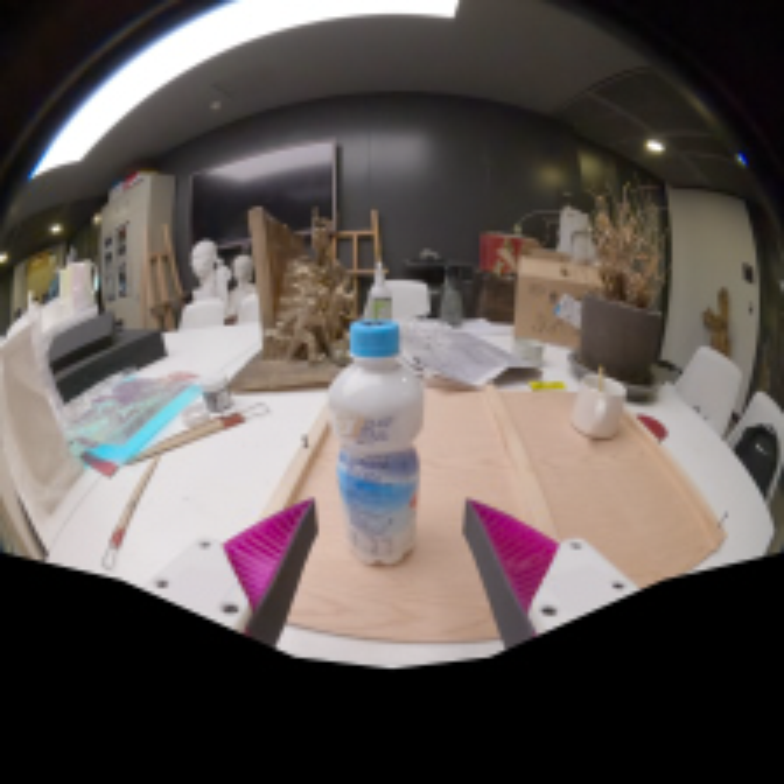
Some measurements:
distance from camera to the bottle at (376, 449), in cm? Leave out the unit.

19.0

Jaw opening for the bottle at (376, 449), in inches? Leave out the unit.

1.8

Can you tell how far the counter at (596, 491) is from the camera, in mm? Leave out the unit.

305

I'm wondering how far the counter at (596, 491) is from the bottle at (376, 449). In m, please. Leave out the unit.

0.303

